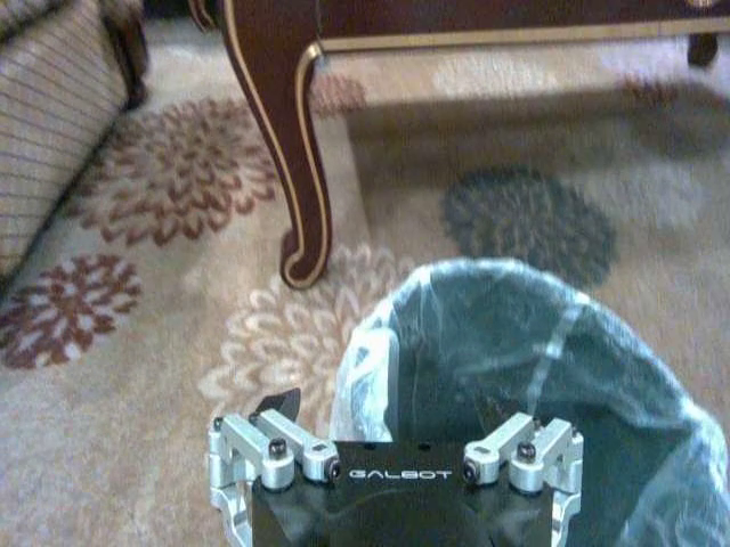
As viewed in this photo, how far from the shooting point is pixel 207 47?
1322 millimetres

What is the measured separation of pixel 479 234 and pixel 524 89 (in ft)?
2.00

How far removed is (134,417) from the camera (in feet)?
1.63

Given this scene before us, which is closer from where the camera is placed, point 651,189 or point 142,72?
point 651,189

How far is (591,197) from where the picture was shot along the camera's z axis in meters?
0.81

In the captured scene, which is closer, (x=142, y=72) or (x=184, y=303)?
(x=184, y=303)

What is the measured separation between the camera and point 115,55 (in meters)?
0.95

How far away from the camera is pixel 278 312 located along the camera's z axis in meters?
0.61

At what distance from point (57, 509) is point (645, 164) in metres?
1.21

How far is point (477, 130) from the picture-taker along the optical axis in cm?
98.9

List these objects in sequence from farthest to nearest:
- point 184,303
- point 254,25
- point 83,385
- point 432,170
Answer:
1. point 432,170
2. point 184,303
3. point 83,385
4. point 254,25

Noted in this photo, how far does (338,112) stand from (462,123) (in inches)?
13.63

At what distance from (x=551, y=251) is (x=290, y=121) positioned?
51.2 cm

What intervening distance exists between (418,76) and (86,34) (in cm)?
88.1

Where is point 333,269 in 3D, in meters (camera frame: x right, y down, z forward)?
(-0.066, -0.008, 0.677)

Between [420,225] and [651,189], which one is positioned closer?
[420,225]

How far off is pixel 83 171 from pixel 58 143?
0.12 metres

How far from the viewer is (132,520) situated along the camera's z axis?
42.2 cm

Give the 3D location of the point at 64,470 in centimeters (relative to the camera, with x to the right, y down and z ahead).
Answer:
(-37.8, 18.2, 45.5)

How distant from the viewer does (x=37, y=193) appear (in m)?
0.67

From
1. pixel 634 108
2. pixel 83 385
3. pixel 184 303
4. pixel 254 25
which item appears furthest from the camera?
pixel 634 108

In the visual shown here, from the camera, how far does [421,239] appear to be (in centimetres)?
72.8

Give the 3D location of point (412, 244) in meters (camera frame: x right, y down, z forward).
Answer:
(0.083, -0.045, 0.718)
